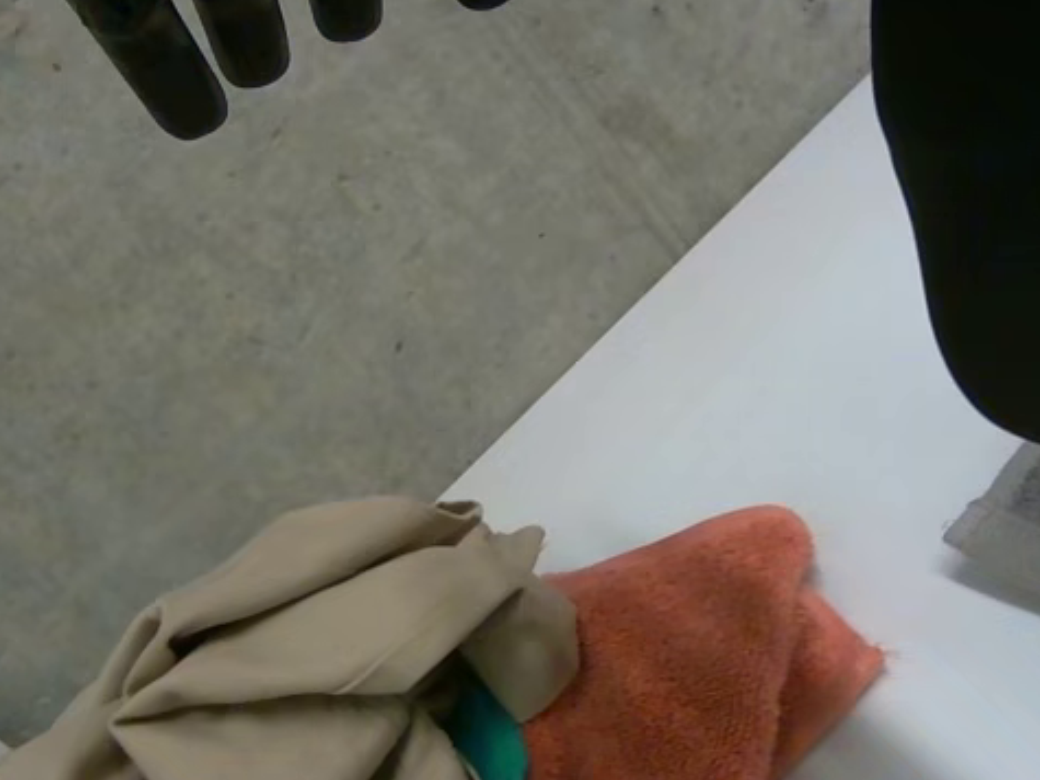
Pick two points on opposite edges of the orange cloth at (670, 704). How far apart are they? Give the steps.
True size ≈ 11.2 cm
Endpoints: (528, 755), (860, 636)
Apparent size = √((860 - 528)² + (755 - 636)²) = 353 px
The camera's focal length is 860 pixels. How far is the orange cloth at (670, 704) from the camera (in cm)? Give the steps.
Depth = focal length · true size / apparent size = 860 · 11.2 / 353 = 27.3 cm
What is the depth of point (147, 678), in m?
0.271
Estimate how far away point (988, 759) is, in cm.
21.4
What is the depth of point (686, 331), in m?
0.542
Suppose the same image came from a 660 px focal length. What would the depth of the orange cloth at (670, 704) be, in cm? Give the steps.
Depth = focal length · true size / apparent size = 660 · 11.2 / 353 = 20.9 cm
